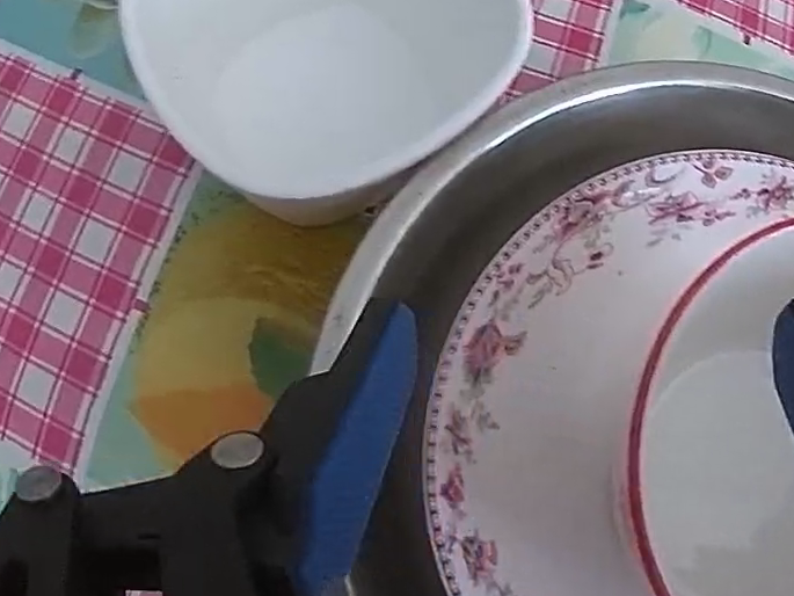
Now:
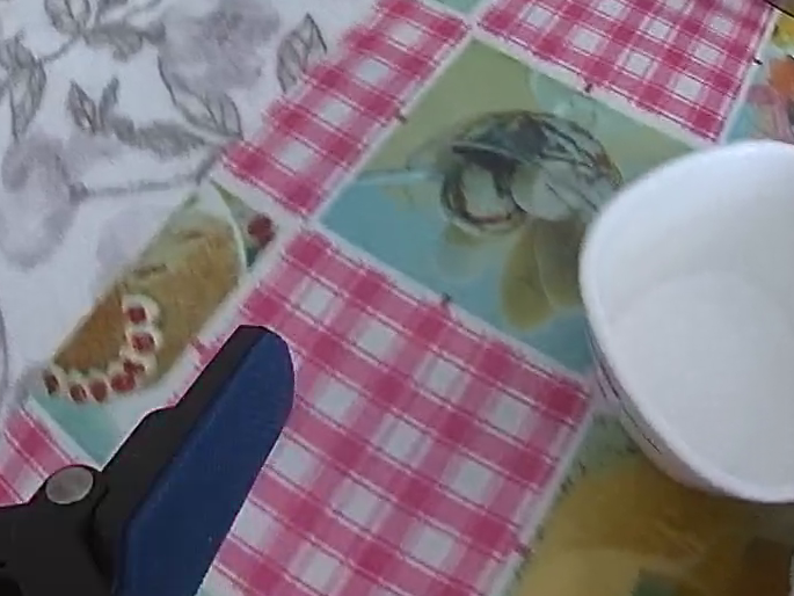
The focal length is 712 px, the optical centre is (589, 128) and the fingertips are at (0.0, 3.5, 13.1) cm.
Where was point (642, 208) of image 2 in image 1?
out of view
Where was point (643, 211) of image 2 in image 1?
out of view
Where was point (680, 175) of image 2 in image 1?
out of view
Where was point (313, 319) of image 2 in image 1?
out of view
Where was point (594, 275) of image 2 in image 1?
[133, 11]
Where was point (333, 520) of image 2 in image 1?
out of view
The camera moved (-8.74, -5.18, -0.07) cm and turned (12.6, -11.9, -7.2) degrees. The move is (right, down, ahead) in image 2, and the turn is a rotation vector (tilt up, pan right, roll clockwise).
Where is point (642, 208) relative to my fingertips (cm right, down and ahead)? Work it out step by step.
Same point in image 1: out of view, so can't triangulate
Estimated depth ≈ 21.8 cm
Right of the camera = (x - centre x) × depth / focal length = (642 - 589) × 21.8 / 712 = 1.6 cm
Down from the camera = (y - centre y) × depth / focal length = (208 - 128) × 21.8 / 712 = 2.4 cm
From the fingertips = (right, down, depth) - fingertips = (1.6, 2.4, 21.8) - (0.0, 3.5, 13.1) = (1.6, -1.1, 8.7) cm
If I closed now, would that point be between the fingertips? no
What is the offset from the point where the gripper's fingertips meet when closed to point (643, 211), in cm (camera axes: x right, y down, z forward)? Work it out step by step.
Same point in image 1: out of view, so can't triangulate
Estimated depth ≈ 21.9 cm
Right of the camera = (x - centre x) × depth / focal length = (643 - 589) × 21.9 / 712 = 1.7 cm
Down from the camera = (y - centre y) × depth / focal length = (211 - 128) × 21.9 / 712 = 2.6 cm
From the fingertips = (right, down, depth) - fingertips = (1.7, 2.6, 21.9) - (0.0, 3.5, 13.1) = (1.7, -0.9, 8.8) cm
If I closed now, would that point be between the fingertips? no
